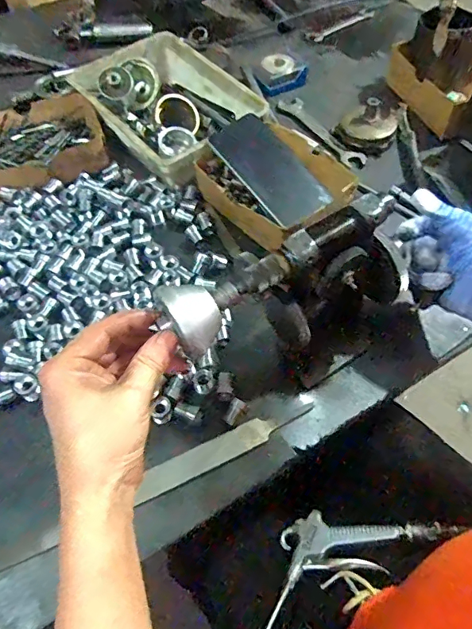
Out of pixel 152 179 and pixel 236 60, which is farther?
pixel 236 60

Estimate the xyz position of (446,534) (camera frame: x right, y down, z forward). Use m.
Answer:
(0.216, 0.226, 0.482)

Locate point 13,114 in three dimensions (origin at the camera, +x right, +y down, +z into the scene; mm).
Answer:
(-305, -273, 640)

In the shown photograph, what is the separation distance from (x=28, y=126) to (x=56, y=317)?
31.2cm

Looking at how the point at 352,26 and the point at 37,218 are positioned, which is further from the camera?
the point at 352,26

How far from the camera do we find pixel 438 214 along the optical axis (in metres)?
0.414

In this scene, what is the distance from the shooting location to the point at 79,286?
52.0 centimetres

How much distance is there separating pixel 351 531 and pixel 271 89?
0.629 m

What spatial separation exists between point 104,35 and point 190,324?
0.741 metres

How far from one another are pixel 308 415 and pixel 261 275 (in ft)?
0.589

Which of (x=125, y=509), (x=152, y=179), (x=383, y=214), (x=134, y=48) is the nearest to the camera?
(x=125, y=509)

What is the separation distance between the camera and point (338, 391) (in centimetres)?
46.4

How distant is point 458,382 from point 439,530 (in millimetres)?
712

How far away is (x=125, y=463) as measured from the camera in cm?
26.7

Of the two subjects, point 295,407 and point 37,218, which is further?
point 37,218

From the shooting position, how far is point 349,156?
0.635 m

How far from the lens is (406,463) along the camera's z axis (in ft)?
1.810

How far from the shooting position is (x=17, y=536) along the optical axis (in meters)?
0.396

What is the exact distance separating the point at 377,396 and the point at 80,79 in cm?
58.1

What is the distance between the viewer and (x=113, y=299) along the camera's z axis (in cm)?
51.1

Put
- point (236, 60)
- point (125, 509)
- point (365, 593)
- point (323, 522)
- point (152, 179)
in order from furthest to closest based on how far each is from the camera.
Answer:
1. point (236, 60)
2. point (152, 179)
3. point (323, 522)
4. point (365, 593)
5. point (125, 509)

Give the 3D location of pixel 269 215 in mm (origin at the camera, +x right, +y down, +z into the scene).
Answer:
(40, -116, 548)

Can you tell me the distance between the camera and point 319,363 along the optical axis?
475mm
